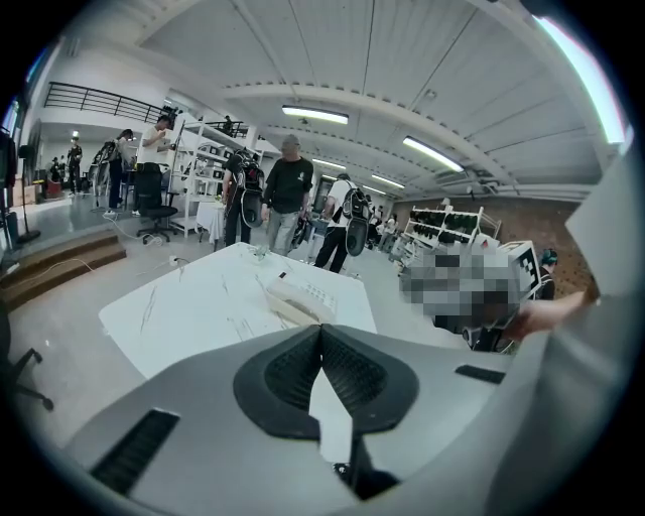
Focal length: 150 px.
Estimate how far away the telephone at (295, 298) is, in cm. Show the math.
Actual size ≈ 20.0 cm
Edge pixels: (269, 284), (333, 320)
Size in the image = sqrt((333 - 269)^2 + (320 - 284)^2) = 73 px
Depth = focal length * actual size / size in the image = 150 * 20.0 / 73 = 41.1 cm
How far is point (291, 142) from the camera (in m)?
1.282
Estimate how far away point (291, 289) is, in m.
0.399
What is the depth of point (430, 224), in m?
3.414
